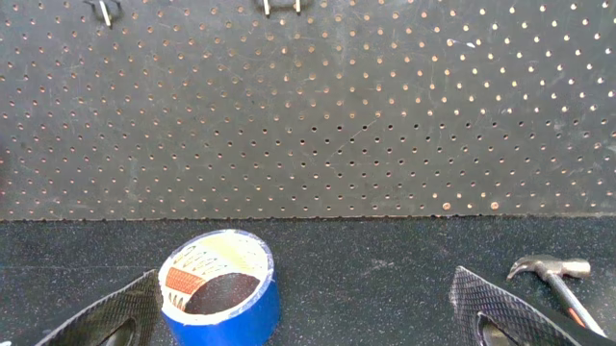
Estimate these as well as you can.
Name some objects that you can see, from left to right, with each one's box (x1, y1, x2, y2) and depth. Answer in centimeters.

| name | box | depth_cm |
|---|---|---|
| blue tape roll | [159, 230, 280, 346] | 27.4 |
| claw hammer | [507, 255, 606, 337] | 26.3 |

